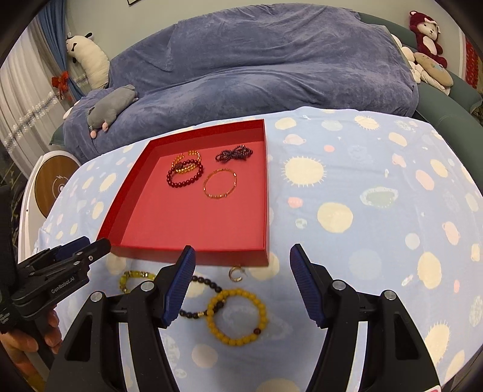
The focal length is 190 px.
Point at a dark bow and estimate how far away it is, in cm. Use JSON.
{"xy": [234, 154], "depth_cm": 31.8}
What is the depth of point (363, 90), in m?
0.636
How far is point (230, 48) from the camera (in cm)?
86.8
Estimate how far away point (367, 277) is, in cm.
16.0
